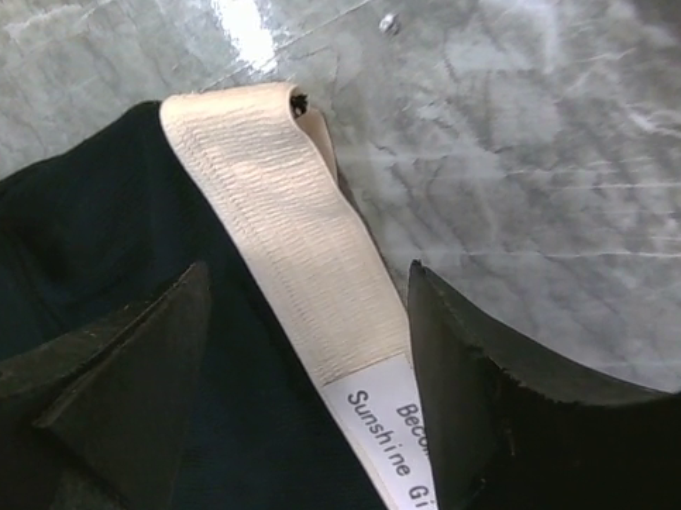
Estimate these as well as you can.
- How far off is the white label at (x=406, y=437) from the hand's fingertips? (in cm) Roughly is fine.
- 6 centimetres
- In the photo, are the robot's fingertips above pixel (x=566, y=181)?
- no
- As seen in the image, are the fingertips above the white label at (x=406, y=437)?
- yes
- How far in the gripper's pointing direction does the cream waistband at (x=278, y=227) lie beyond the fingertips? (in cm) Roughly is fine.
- 1 centimetre
